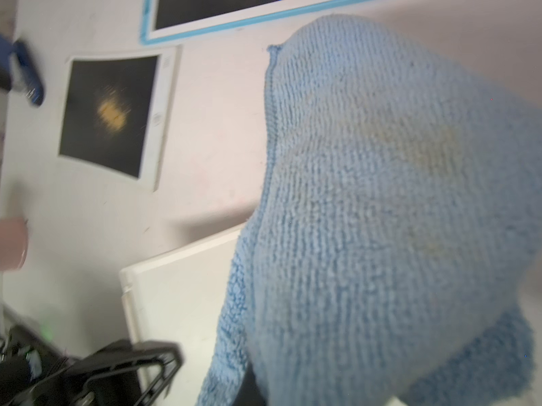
Between the surface at (197, 73) and the surface at (115, 384), the one closer to the camera is the surface at (115, 384).
The direct distance between the surface at (115, 384) and the surface at (353, 201) works out to 224 millimetres.
Of the two, the surface at (44, 65) and the surface at (325, 46), the farther is the surface at (44, 65).
The camera is separated from the surface at (353, 201) by 63 millimetres.
